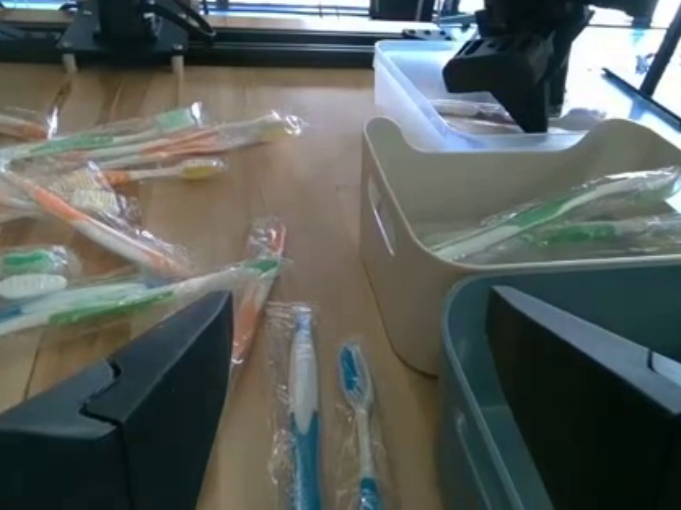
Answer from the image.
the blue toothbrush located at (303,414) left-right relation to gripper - left
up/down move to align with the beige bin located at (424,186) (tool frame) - 4.8 centimeters down
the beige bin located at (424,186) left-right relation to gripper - right
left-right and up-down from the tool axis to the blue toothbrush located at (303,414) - 1.8 centimeters to the left and 11.0 centimeters down
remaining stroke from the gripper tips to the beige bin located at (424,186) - 23.8 centimeters
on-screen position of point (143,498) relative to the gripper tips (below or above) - below
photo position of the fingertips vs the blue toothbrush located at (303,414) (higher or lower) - higher
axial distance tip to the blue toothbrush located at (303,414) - 9.4 centimeters
